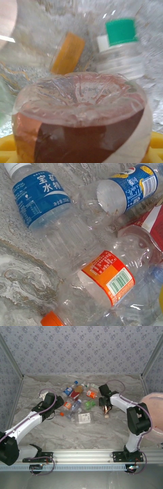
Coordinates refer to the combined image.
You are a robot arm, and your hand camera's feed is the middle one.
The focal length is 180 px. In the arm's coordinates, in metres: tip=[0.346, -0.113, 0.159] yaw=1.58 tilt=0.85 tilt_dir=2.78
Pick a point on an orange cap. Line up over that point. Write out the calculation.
Orange cap: at (54, 323)
Going straight down, the gripper lands at: (30, 289)
Error right in the picture ~ 0.022 m
Error up in the picture ~ -0.034 m
Picture right, in the arm's axes = (cos(yaw), sin(yaw)) = (cos(1.58), sin(1.58)) = (-0.009, 1.000)
Picture up, in the arm's axes = (-sin(yaw), cos(yaw)) = (-1.000, -0.009)
Move = error right * picture right + error up * picture up = 0.022 * (-0.009, 1.000) + (-0.034) * (-1.000, -0.009) = (0.034, 0.022) m
Goal = tip + move = (0.346, -0.113) + (0.034, 0.022) = (0.380, -0.091) m
Length of the move = sqrt(0.034**2 + 0.022**2) = 0.040 m
Lined up to begin with (within 0.02 m)? 0.040 >= 0.02, so no
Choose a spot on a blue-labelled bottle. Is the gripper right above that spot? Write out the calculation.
Blue-labelled bottle: at (39, 196)
Going straight down, the gripper lands at: (30, 289)
Error right in the picture ~ -0.007 m (measured in the arm's xy plane; from this camera angle, the point appears right of the landing spot)
Error up in the picture ~ 0.096 m
Picture right, in the arm's axes = (cos(yaw), sin(yaw)) = (cos(1.58), sin(1.58)) = (-0.009, 1.000)
Picture up, in the arm's axes = (-sin(yaw), cos(yaw)) = (-1.000, -0.009)
Move = error right * picture right + error up * picture up = -0.007 * (-0.009, 1.000) + 0.096 * (-1.000, -0.009) = (-0.096, -0.008) m
Goal = tip + move = (0.346, -0.113) + (-0.096, -0.008) = (0.250, -0.121) m
Length of the move = sqrt((-0.096)**2 + (-0.008)**2) = 0.096 m
Lined up (within 0.02 m)? 0.096 >= 0.02, so no
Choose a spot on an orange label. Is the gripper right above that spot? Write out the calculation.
Orange label: at (107, 279)
Going straight down, the gripper lands at: (30, 289)
Error right in the picture ~ 0.077 m
Error up in the picture ~ 0.011 m
Picture right, in the arm's axes = (cos(yaw), sin(yaw)) = (cos(1.58), sin(1.58)) = (-0.009, 1.000)
Picture up, in the arm's axes = (-sin(yaw), cos(yaw)) = (-1.000, -0.009)
Move = error right * picture right + error up * picture up = 0.077 * (-0.009, 1.000) + 0.011 * (-1.000, -0.009) = (-0.012, 0.077) m
Goal = tip + move = (0.346, -0.113) + (-0.012, 0.077) = (0.334, -0.036) m
Length of the move = sqrt((-0.012)**2 + 0.077**2) = 0.078 m
Lined up (within 0.02 m)? 0.078 >= 0.02, so no
